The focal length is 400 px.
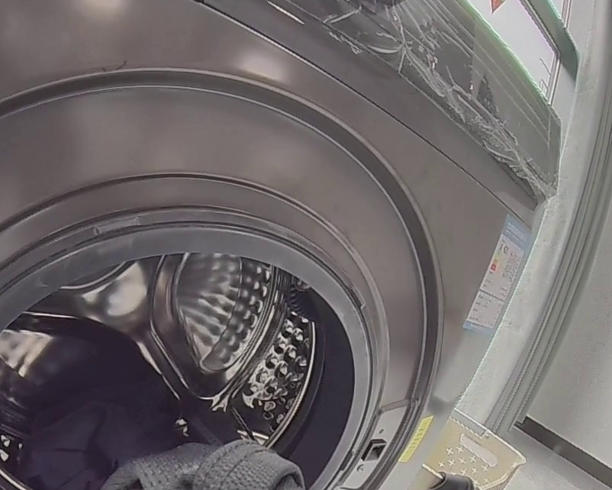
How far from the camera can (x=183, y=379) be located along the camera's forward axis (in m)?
0.543

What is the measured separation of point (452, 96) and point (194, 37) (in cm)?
17.5

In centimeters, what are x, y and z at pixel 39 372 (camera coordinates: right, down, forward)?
(-34.6, 17.0, 42.8)

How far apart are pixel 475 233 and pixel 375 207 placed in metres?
0.114

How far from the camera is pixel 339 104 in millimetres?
220

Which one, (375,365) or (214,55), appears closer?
(214,55)

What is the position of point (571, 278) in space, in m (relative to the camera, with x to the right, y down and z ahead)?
(1.380, 0.162, 1.887)

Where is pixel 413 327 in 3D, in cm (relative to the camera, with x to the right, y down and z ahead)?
(8.9, 6.7, 32.2)

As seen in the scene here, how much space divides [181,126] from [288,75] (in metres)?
0.062

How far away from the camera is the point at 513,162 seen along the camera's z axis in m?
0.321

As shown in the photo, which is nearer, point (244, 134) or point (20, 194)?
point (20, 194)

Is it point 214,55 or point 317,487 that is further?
point 317,487

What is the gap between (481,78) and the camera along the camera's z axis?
277 millimetres

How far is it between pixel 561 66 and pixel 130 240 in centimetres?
239.2

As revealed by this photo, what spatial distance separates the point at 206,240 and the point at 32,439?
0.361 meters

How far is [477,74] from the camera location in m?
0.274

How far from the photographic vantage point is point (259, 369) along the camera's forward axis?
59.4 centimetres

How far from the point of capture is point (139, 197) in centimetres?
18.1

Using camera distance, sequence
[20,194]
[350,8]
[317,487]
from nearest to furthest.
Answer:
1. [20,194]
2. [350,8]
3. [317,487]

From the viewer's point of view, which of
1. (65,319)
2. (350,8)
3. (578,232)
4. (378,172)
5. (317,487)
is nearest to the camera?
(350,8)

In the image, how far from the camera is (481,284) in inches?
13.85

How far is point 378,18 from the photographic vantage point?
0.687 ft

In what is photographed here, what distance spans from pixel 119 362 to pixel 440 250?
1.375 feet
